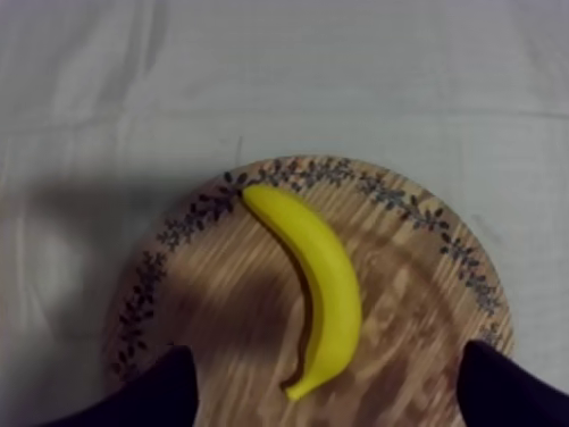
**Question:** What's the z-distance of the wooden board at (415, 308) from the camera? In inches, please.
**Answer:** 13.2in

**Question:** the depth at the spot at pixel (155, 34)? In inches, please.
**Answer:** 14.5in

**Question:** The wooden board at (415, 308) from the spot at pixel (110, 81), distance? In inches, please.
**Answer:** 12.8in

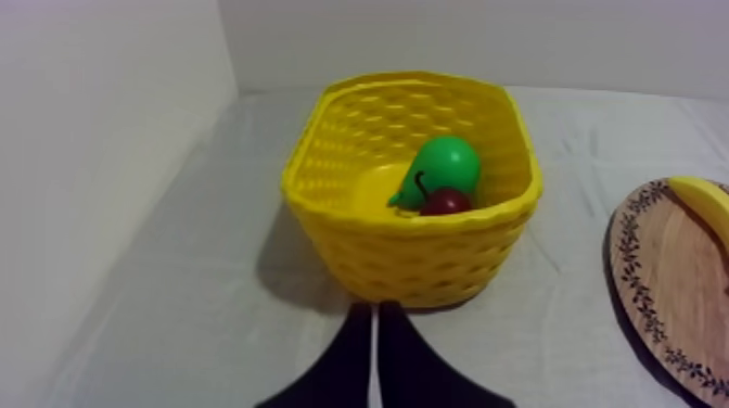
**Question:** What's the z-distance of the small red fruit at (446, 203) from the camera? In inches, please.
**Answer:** 14.4in

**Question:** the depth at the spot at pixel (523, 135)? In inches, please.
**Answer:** 12.8in

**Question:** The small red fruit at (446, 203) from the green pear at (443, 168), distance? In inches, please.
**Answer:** 1.8in

